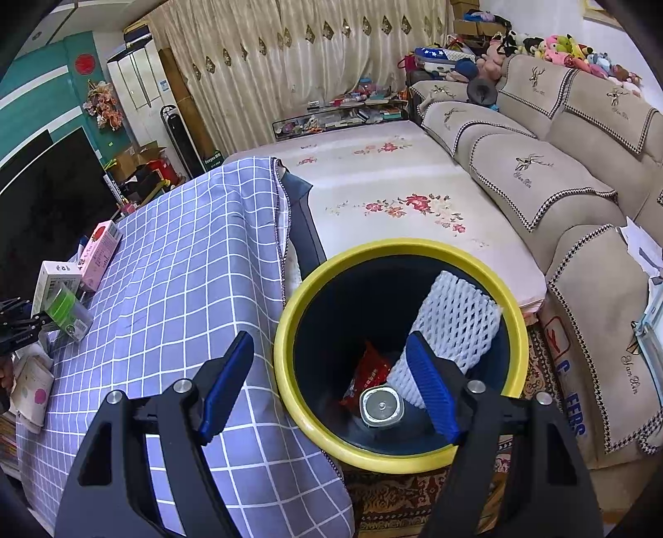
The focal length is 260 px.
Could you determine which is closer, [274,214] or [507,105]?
[274,214]

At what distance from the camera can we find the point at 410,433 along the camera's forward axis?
0.221 m

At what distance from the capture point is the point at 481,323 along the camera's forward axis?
0.212 metres

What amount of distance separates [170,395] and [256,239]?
0.259 m

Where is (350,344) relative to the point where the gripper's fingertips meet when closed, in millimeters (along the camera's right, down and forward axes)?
(29, 67, 220)

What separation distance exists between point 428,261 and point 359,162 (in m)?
1.380

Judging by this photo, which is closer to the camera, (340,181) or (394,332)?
(394,332)

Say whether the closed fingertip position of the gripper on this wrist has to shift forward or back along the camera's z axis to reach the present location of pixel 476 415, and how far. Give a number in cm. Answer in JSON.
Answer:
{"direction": "back", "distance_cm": 7.3}

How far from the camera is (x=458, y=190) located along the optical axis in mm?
1102

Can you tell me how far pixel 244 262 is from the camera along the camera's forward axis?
0.245m

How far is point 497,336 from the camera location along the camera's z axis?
203 mm

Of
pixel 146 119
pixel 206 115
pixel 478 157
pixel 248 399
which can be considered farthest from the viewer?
pixel 206 115

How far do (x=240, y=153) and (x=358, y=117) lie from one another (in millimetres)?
1223

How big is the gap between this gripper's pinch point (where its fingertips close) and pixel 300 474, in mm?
110

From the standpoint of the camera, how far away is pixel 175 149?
1.853 m

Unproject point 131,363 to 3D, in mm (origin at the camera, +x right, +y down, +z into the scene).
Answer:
(-188, 88, 177)

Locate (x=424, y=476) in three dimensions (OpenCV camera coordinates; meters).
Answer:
(0.292, 0.629, 0.546)

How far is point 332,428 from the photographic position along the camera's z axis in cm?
19.6

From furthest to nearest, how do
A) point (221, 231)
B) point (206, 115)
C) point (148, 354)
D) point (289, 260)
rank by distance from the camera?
point (206, 115), point (289, 260), point (221, 231), point (148, 354)

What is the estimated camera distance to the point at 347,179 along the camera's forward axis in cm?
135.0

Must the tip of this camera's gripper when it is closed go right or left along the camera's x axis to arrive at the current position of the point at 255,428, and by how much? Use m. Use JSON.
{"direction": "left", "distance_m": 0.047}

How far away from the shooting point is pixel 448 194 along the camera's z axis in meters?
1.093

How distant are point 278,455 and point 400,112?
249.1cm

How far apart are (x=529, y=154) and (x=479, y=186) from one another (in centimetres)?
37.9

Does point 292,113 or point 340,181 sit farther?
point 292,113

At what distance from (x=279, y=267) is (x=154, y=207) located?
261 mm

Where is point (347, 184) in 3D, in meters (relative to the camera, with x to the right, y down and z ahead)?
(0.095, -0.466, 1.315)
